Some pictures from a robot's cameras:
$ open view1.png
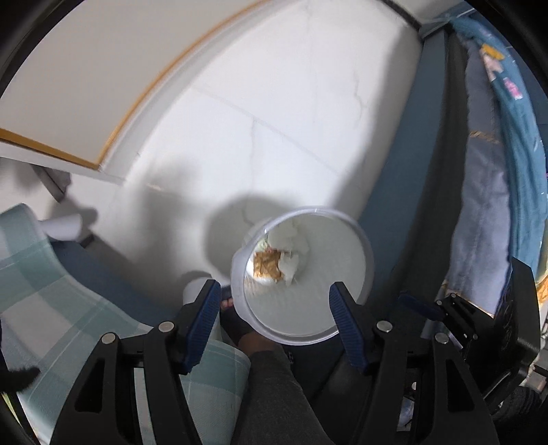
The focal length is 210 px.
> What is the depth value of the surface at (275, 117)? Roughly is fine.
48 cm
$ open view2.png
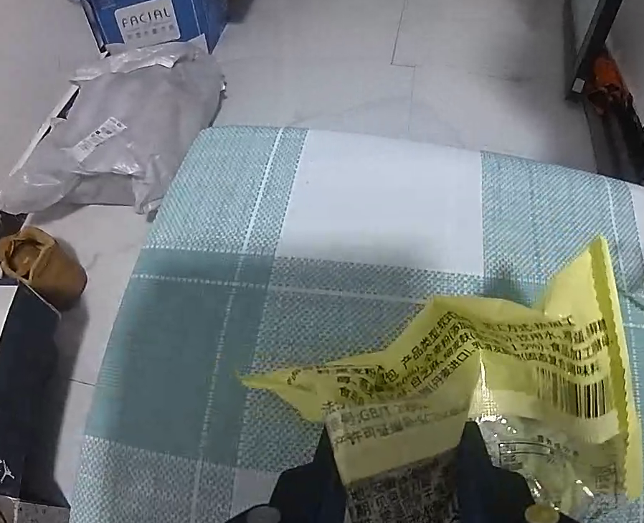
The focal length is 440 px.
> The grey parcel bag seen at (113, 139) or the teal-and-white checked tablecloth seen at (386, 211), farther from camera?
The grey parcel bag
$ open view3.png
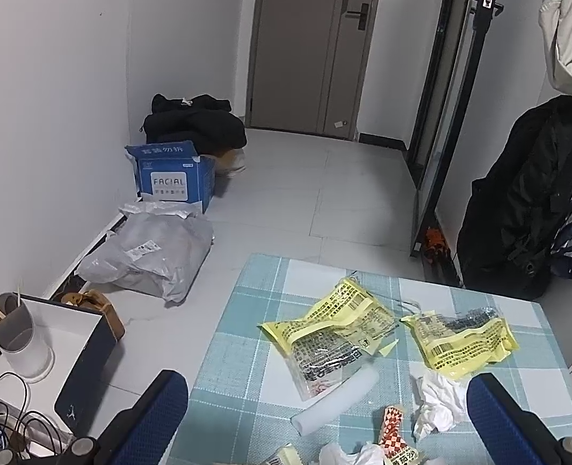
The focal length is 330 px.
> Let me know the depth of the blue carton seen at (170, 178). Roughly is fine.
126 cm
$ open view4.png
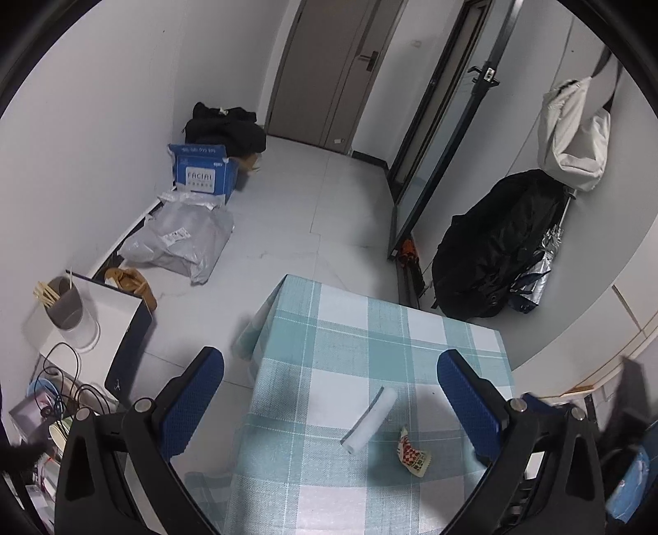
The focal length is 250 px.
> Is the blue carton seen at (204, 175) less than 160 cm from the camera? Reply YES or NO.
YES
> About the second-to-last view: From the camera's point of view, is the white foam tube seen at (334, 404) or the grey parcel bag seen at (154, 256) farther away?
The grey parcel bag
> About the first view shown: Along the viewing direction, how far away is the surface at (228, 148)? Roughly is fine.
46 cm
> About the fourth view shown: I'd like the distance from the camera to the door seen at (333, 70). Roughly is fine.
163 cm
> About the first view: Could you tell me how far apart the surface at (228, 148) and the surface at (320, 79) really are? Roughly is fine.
36 cm
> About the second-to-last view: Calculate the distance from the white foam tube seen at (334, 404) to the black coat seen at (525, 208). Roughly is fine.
47 cm
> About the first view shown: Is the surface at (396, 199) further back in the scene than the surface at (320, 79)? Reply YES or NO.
NO
